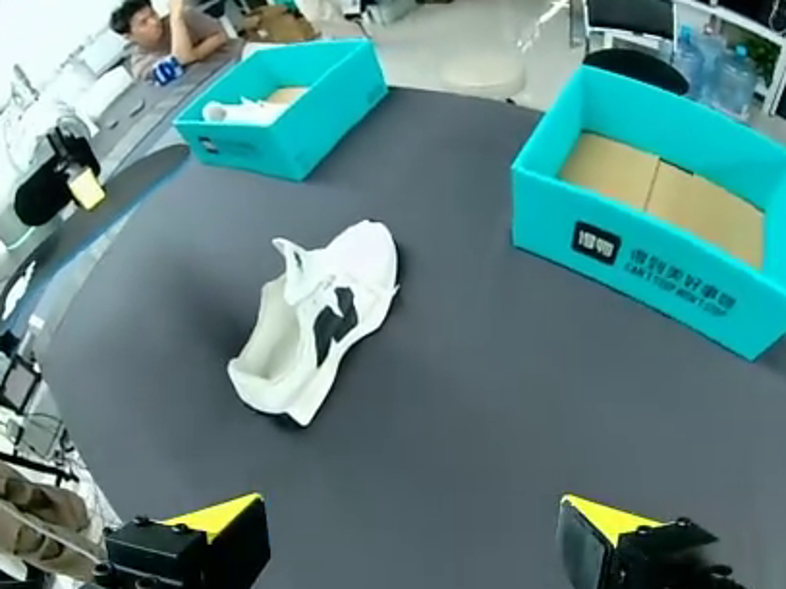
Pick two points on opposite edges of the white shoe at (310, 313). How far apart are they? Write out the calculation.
True size ≈ 13.6 cm
Edge pixels: (261, 296), (365, 333)
Size in the image = √((365 - 261)² + (333 - 296)²) = 110 px
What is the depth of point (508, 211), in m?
0.547
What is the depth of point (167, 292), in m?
0.645
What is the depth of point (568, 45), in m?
1.975
